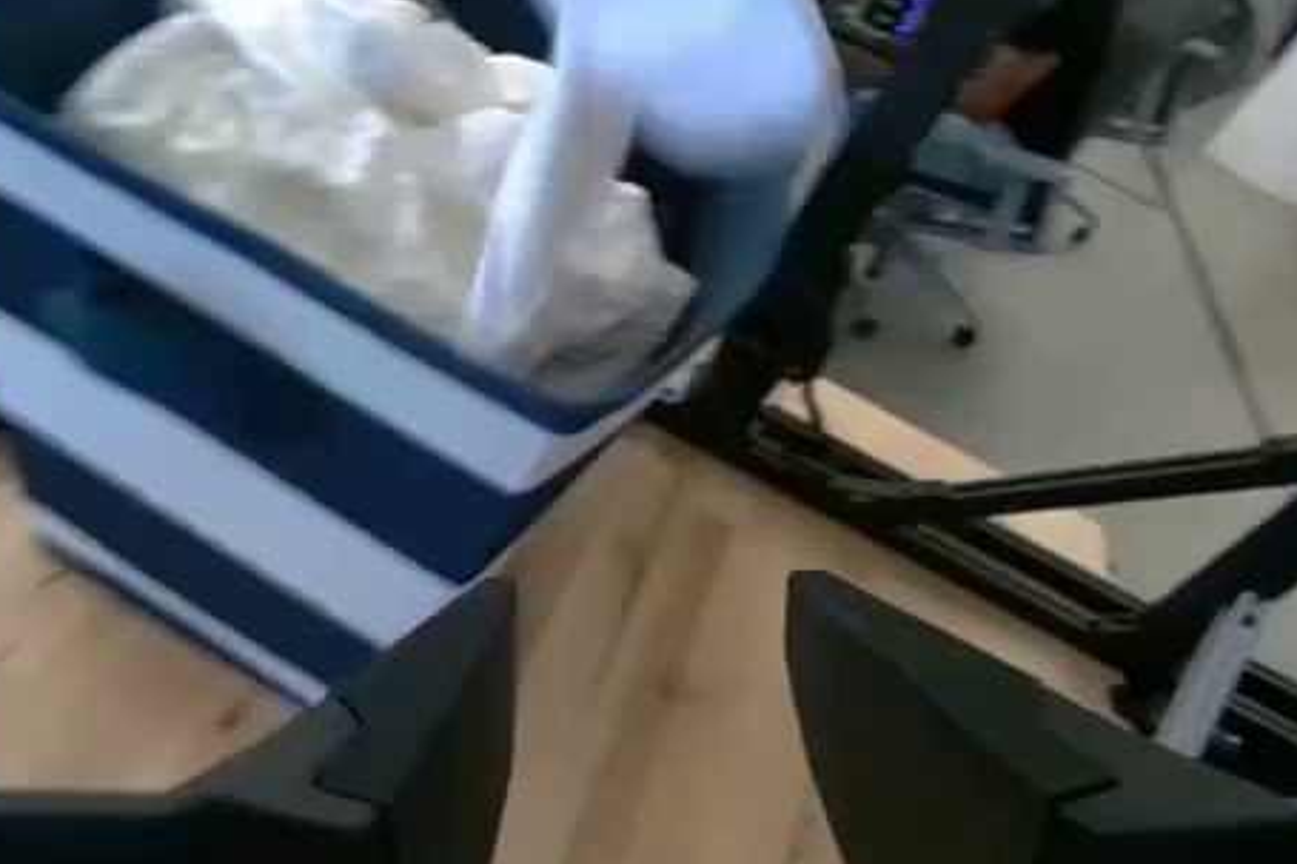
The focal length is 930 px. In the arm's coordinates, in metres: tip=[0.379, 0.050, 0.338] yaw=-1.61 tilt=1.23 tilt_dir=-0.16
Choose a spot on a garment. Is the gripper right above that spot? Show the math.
Garment: at (671, 61)
Where the gripper would land: below the picture
Error right in the picture ~ 0.026 m
Error up in the picture ~ 0.233 m
Picture right, in the arm's axes = (cos(yaw), sin(yaw)) = (cos(-1.61), sin(-1.61)) = (-0.039, -0.999)
Picture up, in the arm's axes = (-sin(yaw), cos(yaw)) = (0.999, -0.039)
Move = error right * picture right + error up * picture up = 0.026 * (-0.039, -0.999) + 0.233 * (0.999, -0.039) = (0.232, -0.035) m
Target = tip + move = (0.379, 0.050) + (0.232, -0.035) = (0.611, 0.015) m
Length of the move = sqrt(0.232**2 + (-0.035)**2) = 0.235 m
Lined up (within 0.02 m)? 0.235 >= 0.02, so no
